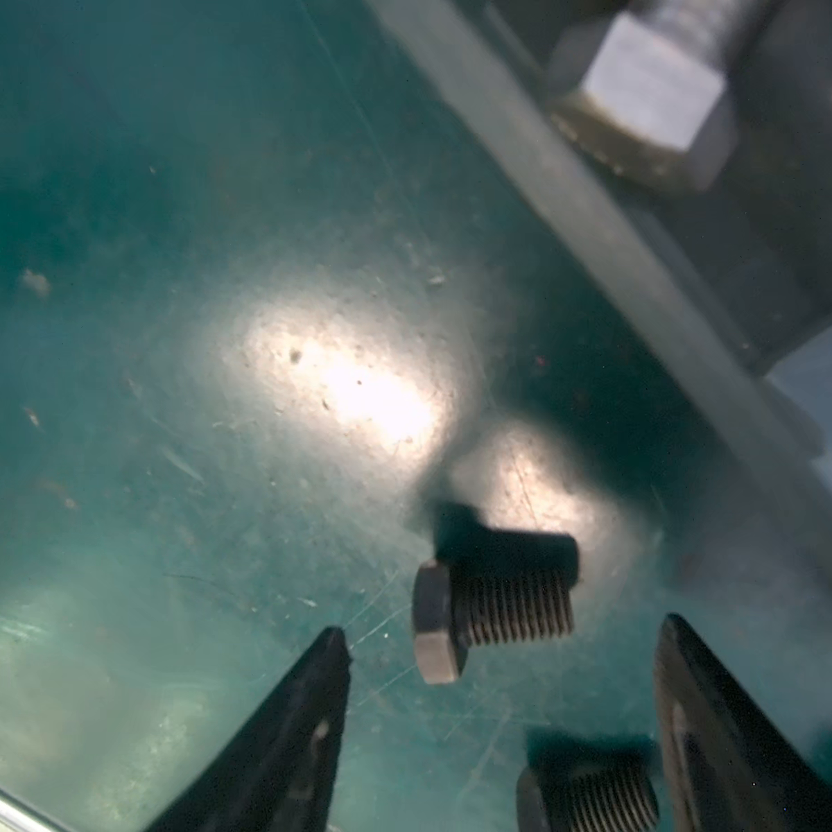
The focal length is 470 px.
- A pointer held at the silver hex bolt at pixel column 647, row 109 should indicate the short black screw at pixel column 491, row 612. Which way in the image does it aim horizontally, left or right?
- left
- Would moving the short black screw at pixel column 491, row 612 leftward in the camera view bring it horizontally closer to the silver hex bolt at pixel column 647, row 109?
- no
